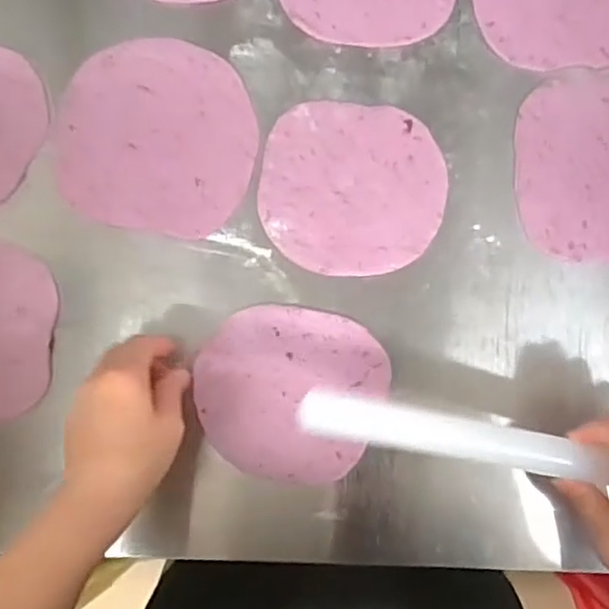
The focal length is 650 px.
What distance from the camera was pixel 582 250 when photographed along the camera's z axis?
1.586ft

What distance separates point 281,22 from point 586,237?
0.28m

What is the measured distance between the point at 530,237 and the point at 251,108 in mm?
231

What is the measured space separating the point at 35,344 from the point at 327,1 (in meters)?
0.34

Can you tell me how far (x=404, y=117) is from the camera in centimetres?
50.1

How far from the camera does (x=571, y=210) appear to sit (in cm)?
48.6

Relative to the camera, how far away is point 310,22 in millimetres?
512

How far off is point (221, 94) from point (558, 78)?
0.825 ft

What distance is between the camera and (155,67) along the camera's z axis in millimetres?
512

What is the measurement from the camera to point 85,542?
1.162 feet

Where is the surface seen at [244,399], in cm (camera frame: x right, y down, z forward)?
(-4.4, 7.2, 49.2)

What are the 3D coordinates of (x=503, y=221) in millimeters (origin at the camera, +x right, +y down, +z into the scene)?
(151, -62, 492)

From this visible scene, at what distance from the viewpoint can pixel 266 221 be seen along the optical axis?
1.648ft

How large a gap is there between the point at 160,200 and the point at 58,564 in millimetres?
272

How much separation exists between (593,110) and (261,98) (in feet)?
0.82

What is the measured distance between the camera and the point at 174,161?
0.51 meters

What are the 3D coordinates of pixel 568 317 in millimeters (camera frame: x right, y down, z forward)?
(203, 10, 489)

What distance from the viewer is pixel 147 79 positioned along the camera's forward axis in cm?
51.1
